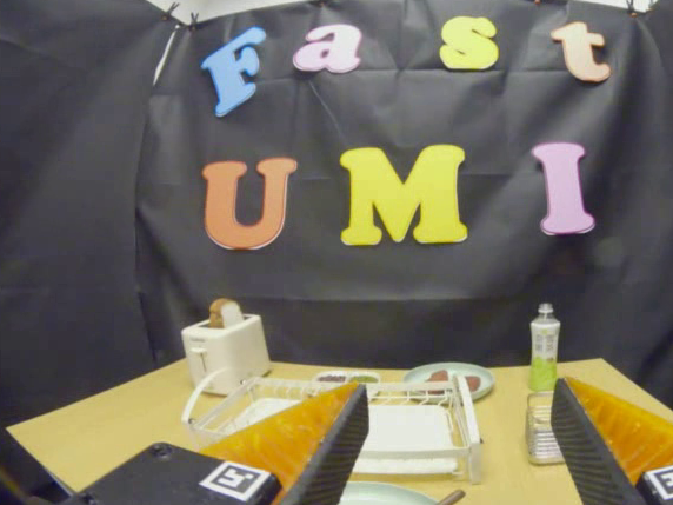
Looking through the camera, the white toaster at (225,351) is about seventy-four centimetres away.
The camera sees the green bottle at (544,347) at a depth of sixty-four centimetres.
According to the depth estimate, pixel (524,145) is ninety-two centimetres from the camera.
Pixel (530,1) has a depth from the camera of eighty-nine centimetres.
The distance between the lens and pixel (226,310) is eighty-two centimetres.
